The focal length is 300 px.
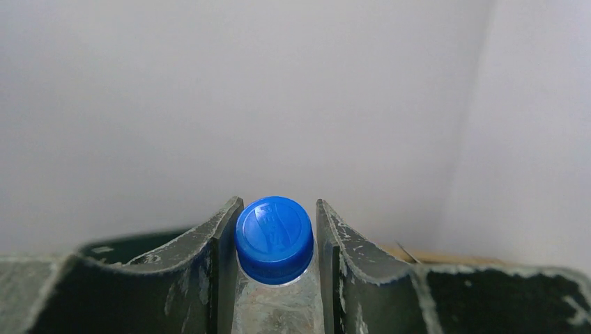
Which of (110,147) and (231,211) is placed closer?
(231,211)

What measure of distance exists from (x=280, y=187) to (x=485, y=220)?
568 mm

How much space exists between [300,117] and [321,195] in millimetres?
197

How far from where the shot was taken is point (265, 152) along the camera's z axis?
61.4 cm

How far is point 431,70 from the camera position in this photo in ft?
2.345

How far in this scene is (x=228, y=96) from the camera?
54.5cm

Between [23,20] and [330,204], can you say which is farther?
[330,204]

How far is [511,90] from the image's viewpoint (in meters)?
0.707

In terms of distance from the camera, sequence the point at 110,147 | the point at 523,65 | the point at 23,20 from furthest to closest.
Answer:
the point at 523,65 > the point at 110,147 > the point at 23,20

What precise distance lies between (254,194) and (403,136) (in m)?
0.400

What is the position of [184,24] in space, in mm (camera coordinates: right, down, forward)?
(-175, -230, 473)

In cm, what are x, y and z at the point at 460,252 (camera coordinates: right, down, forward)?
(48.5, 24.4, 87.4)

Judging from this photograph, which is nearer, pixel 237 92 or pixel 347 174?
pixel 237 92

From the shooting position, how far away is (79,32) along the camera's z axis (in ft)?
1.386

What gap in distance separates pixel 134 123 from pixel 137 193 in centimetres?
12.6

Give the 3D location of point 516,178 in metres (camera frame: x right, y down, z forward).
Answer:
(0.536, 0.023, 0.719)

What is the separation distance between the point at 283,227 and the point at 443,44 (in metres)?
0.756

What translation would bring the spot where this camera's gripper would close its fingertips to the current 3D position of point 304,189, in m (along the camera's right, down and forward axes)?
(0.027, 0.029, 0.533)

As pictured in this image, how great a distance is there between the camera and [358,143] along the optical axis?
0.701 m

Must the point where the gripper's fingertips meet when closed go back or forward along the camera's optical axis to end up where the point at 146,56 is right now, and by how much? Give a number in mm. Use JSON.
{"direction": "forward", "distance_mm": 320}

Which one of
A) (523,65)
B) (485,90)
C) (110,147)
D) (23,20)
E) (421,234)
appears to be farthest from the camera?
(421,234)

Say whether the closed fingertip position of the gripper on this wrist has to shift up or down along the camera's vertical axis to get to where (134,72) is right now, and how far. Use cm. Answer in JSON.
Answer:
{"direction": "up", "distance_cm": 16.9}

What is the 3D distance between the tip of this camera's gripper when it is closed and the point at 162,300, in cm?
9.7

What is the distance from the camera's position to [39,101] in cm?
42.9

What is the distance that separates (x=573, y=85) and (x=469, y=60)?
0.218m

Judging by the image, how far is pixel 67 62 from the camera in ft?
1.407

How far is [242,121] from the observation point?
0.572 m
